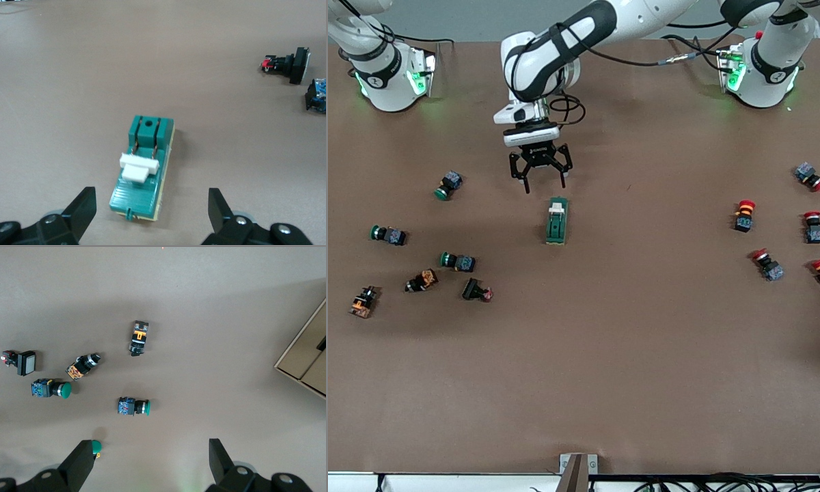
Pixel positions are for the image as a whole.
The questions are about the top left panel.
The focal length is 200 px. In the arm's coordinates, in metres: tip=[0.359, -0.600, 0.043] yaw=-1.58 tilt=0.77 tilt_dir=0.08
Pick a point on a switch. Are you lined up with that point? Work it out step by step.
Switch: at (144, 168)
Spot straight below the gripper: (157, 211)
Gap right in the picture ≈ -0.009 m
Gap up in the picture ≈ 0.033 m
Picture right, in the arm's axes = (cos(yaw), sin(yaw)) = (cos(-1.58), sin(-1.58)) = (-0.009, -1.000)
Picture up, in the arm's axes = (-sin(yaw), cos(yaw)) = (1.000, -0.009)
Move = gap right × picture right + gap up × picture up = -0.009 × (-0.009, -1.000) + 0.033 × (1.000, -0.009) = (0.033, 0.009) m
New position = tip + move = (0.359, -0.600) + (0.033, 0.009) = (0.392, -0.591) m
Length of the move = √(0.033² + 0.009²) = 0.034 m
Lined up (within 0.02 m)? 0.034 ≥ 0.02, so no
